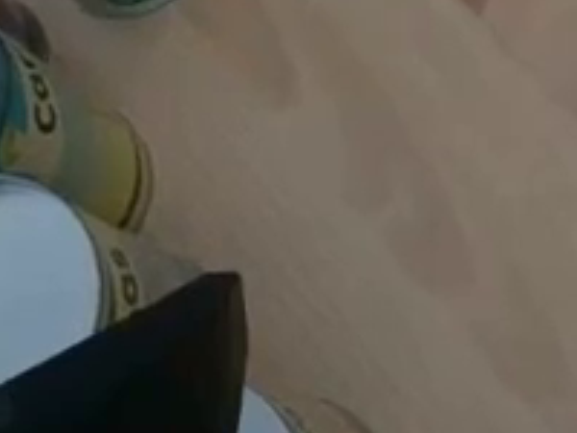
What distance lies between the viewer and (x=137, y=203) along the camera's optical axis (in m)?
0.336

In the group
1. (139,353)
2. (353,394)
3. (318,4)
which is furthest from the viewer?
(318,4)

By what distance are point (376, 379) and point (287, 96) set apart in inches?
4.18

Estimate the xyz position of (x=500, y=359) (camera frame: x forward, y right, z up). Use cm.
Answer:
(29.8, 6.9, -4.6)

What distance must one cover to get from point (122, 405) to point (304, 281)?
0.246m

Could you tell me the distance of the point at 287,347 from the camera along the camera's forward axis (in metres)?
0.318

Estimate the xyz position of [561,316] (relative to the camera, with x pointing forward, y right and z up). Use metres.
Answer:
(0.296, 0.089, -0.033)

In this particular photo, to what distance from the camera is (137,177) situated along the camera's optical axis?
0.337m

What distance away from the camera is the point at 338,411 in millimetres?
303

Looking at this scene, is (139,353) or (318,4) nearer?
(139,353)

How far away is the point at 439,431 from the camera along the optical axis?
29.8 centimetres

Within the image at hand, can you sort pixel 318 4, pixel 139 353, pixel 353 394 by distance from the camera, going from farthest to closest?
1. pixel 318 4
2. pixel 353 394
3. pixel 139 353

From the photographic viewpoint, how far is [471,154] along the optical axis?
318 millimetres

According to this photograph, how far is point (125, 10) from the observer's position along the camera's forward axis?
1.184 ft

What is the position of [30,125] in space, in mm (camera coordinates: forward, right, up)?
(272, -69, 25)

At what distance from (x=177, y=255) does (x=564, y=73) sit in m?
0.241

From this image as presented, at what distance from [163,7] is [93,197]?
0.094 meters

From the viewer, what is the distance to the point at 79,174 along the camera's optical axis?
297mm

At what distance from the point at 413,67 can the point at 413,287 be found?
0.261 feet

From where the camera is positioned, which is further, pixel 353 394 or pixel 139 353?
pixel 353 394

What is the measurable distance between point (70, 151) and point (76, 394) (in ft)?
0.721

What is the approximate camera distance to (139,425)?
0.081 meters

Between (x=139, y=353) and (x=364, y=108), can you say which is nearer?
(x=139, y=353)
